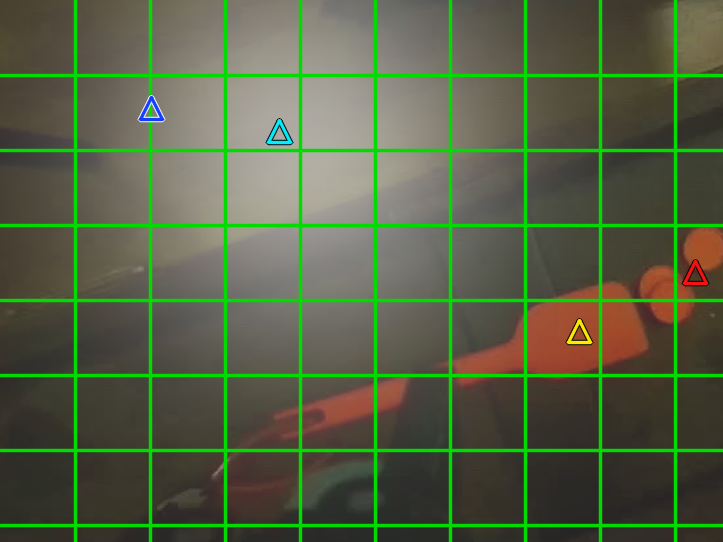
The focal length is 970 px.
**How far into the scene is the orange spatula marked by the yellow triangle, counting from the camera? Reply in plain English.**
The orange spatula marked by the yellow triangle sits 65.0 centimeters from the camera.

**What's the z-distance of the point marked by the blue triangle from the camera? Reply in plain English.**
From the lens, the point marked by the blue triangle is about 136.1 centimeters away.

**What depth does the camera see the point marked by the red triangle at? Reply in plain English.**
Along the camera's viewing axis, the point marked by the red triangle is 65.5 centimeters out.

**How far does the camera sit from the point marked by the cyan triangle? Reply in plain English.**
Along the camera's viewing axis, the point marked by the cyan triangle is 134.8 centimeters out.

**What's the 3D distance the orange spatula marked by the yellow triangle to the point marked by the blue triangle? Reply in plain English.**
As the crow flies, the orange spatula marked by the yellow triangle to the point marked by the blue triangle is 86.5 centimeters.

